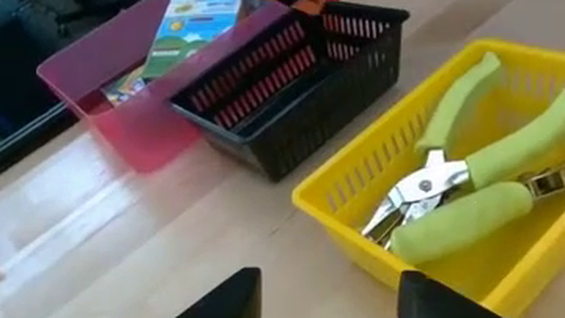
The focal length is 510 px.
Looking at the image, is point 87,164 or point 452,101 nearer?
point 452,101

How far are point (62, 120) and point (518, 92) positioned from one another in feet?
1.469

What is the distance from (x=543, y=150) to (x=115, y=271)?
27.7 centimetres

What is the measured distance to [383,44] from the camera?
36.4 cm

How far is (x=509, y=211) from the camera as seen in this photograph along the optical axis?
0.766 ft

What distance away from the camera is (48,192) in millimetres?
460

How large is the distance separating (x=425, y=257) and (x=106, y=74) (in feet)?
1.405

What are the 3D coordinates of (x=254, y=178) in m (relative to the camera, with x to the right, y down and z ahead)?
(-0.021, 0.015, 0.376)

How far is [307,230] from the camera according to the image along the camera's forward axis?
31.8 centimetres

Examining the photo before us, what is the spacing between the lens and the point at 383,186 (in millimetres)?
289

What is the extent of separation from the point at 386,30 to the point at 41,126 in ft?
1.225

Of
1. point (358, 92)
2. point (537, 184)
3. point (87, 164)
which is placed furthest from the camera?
point (87, 164)

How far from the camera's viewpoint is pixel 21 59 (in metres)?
2.794

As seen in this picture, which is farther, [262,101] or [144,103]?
[262,101]

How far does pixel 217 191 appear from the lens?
379mm

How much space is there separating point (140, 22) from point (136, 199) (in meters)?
0.237

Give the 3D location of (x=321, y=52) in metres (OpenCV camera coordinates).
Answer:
(0.034, -0.092, 0.455)

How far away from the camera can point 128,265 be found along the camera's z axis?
0.349 m

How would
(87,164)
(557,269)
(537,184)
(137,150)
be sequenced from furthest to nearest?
(87,164) → (137,150) → (537,184) → (557,269)

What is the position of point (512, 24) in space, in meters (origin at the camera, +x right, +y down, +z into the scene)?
(0.184, -0.107, 0.417)

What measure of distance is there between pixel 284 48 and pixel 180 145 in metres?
0.120

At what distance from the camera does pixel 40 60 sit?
9.364 ft
